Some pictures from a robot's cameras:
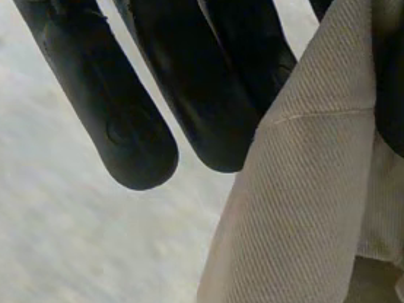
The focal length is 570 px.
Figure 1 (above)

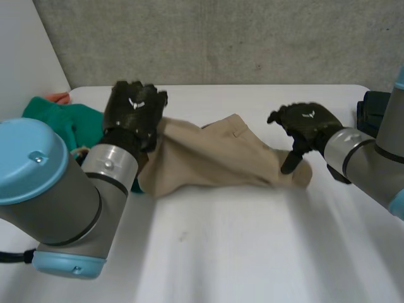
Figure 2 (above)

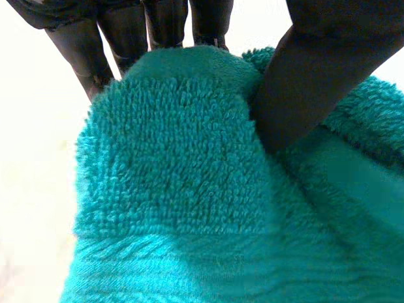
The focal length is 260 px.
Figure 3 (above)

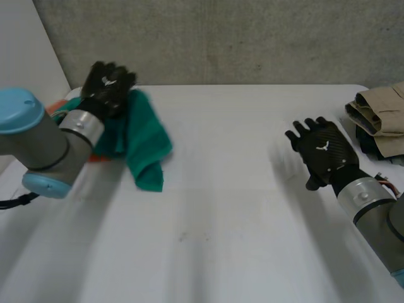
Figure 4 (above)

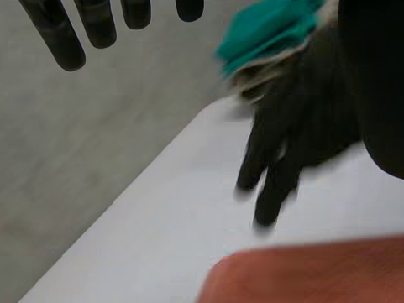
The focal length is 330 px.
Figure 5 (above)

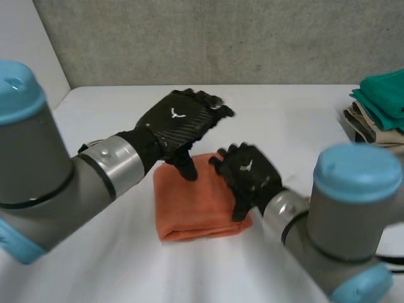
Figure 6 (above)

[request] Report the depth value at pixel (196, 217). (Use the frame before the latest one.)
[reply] Pixel (196, 217) sits about 49.2 cm away.
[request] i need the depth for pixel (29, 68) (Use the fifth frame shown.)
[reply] Depth: 66.2 cm.
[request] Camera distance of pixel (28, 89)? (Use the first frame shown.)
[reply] That's 67.2 cm.
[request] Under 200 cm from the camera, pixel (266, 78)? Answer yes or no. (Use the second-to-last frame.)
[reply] Yes.
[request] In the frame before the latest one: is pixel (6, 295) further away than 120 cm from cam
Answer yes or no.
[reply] No.
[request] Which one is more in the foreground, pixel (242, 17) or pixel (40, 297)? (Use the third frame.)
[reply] pixel (40, 297)
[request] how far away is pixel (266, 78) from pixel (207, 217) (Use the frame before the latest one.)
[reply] Approximately 30.1 cm.
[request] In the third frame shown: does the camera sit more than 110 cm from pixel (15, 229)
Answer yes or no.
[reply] No.
